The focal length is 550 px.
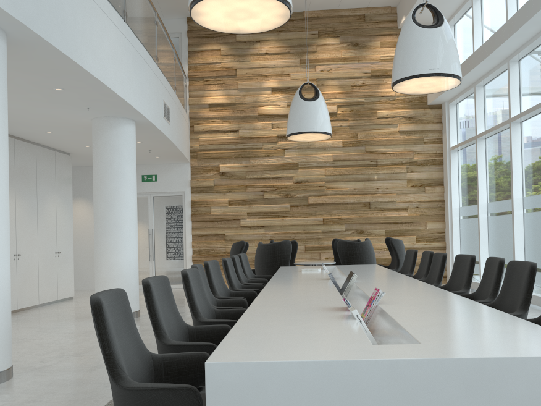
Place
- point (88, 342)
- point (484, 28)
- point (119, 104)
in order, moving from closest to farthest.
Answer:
1. point (88, 342)
2. point (119, 104)
3. point (484, 28)

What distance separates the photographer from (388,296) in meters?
3.95

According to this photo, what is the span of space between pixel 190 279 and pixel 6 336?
6.64 ft

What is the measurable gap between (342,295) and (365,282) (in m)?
0.25

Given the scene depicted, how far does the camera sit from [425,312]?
3092 millimetres

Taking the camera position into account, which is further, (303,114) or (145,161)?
(145,161)

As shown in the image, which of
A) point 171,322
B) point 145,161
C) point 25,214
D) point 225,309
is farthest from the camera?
point 145,161

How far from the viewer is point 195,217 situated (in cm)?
1352

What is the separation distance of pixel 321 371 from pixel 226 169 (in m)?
11.7

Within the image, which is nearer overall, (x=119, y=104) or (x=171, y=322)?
(x=171, y=322)

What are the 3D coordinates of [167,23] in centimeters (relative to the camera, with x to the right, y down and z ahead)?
(-257, -446, 1394)

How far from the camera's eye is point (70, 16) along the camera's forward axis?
19.2 feet

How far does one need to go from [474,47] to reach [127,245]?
26.2ft

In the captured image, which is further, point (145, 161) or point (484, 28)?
point (145, 161)

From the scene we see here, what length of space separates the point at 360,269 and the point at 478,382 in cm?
546

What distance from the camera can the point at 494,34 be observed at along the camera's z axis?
9.35 meters

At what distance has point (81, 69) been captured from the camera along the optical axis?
618cm

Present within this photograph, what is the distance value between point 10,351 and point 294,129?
6550 mm

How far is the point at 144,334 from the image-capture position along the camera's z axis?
23.0ft

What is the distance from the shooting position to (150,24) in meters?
9.35

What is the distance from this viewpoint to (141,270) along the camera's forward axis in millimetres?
13738

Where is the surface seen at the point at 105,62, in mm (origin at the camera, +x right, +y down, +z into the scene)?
(-2005, -1700, 6811)

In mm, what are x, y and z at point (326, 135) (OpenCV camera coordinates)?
(1053, -1262, 10339)
